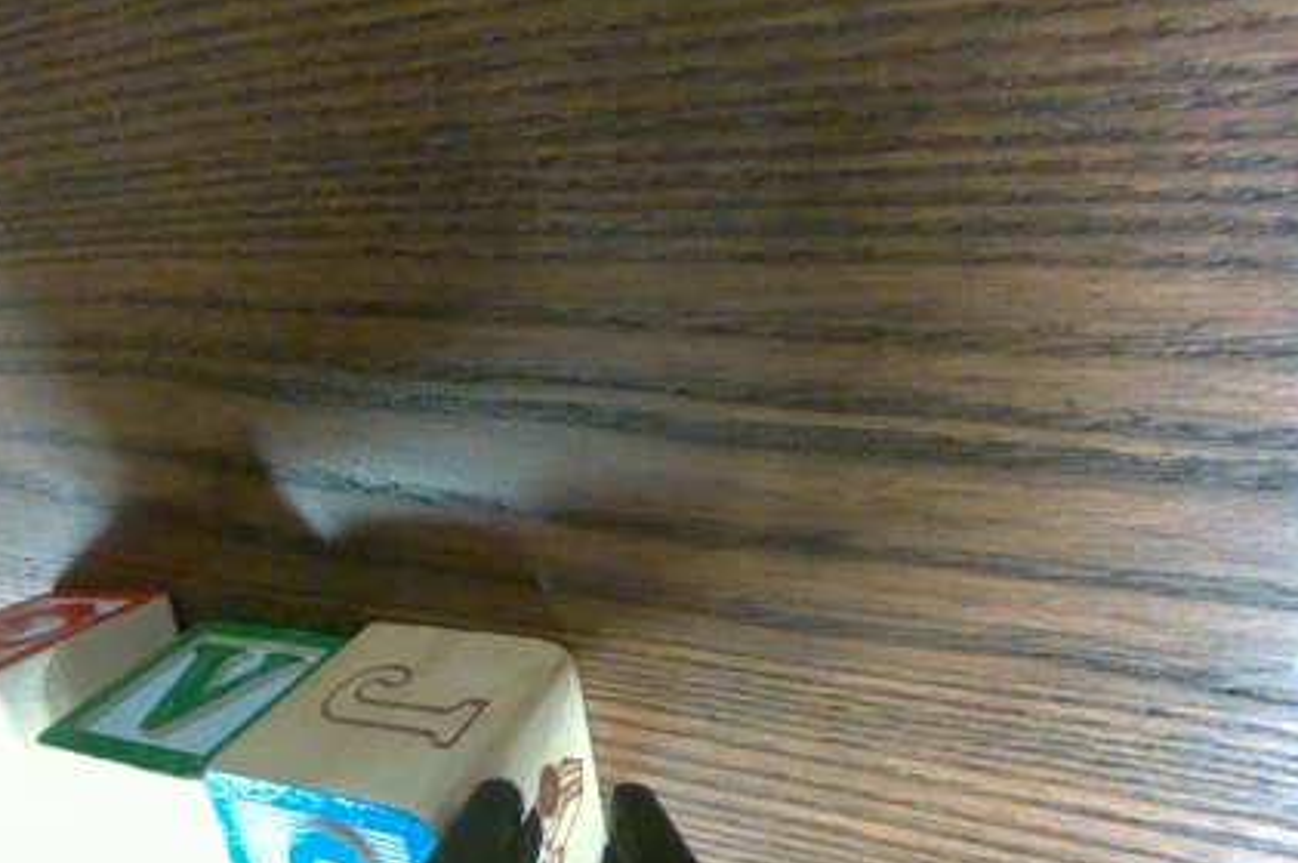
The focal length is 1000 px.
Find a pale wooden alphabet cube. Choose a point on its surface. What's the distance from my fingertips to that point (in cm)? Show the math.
Where the fingertips would meet: at (556, 832), depth ~ 9.5 cm
Pale wooden alphabet cube: at (433, 710), depth ~ 10.7 cm
Ahead = object depth - fingertip depth = 10.7 - 9.5 = 1.2 cm
Right of the fingertips ~ -1.3 cm
Down from the fingertips ~ -0.9 cm
Total distance = sqrt(ahead**2 + right**2 + down**2) = sqrt(1.2**2 + (-1.3)**2 + (-0.9)**2) = 2.0 cm
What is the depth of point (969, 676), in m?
0.10
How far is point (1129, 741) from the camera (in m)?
0.09
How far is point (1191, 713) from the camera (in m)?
0.09
